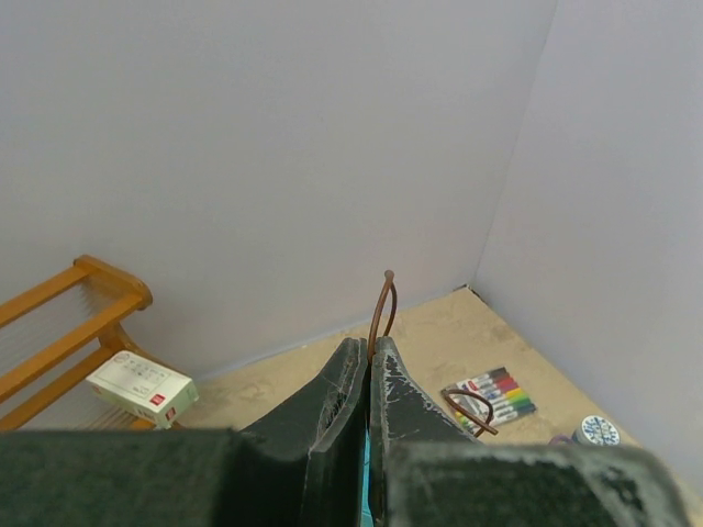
Query: So how far away from us is the spot at pixel [666, 103] in this picture? Give it in cm.
Result: 63.6 cm
Query: depth of the spot at pixel [391, 139]
Give it in cm.
Result: 73.3 cm
Query: The spot at pixel [336, 209] to the spot at pixel [147, 58], how far? Give it in cm.
Result: 33.6 cm
Query: camera to the spot at pixel [124, 281] distance pls
Give it in cm.
Result: 54.4 cm
Query: what is distance of the spot at pixel [336, 209] to the camera
Give it in cm.
Result: 75.9 cm
Query: Now find how far the spot at pixel [317, 387] is from the spot at pixel [391, 139]. Give it in cm.
Result: 67.3 cm
Query: does the spot at pixel [317, 387] sit closer to the lens than the spot at pixel [338, 178] does
(yes/no)
Result: yes
